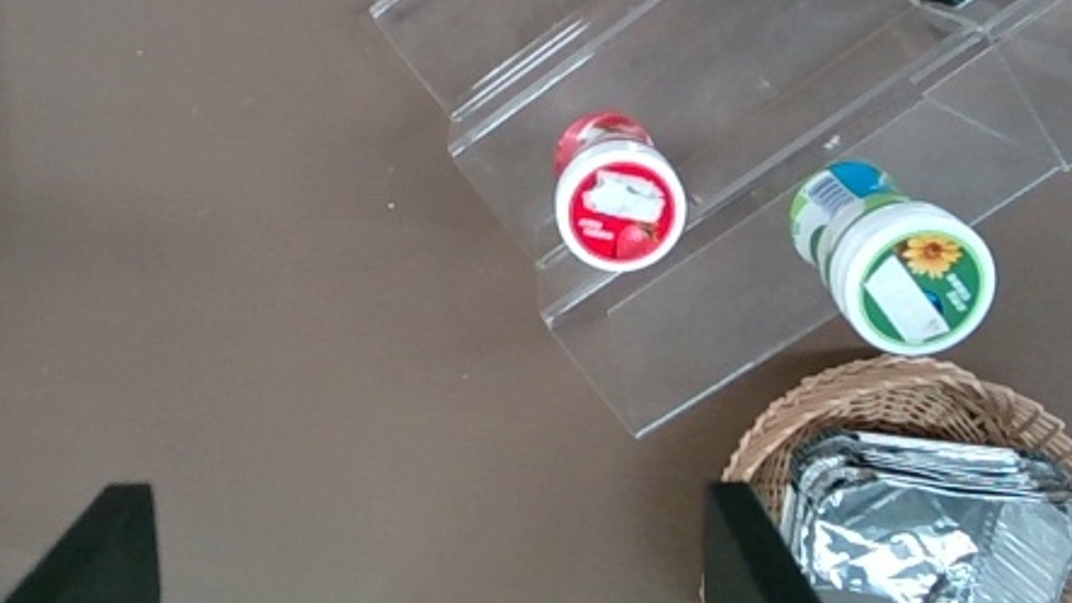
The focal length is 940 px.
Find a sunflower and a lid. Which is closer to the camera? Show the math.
Sunflower: at (930, 257), depth ~ 33.3 cm
Lid: at (618, 192), depth ~ 39.3 cm
Compare the depths: 33.3 < 39.3
Answer: sunflower
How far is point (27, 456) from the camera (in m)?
0.628
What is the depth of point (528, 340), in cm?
59.7
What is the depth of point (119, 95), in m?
0.561
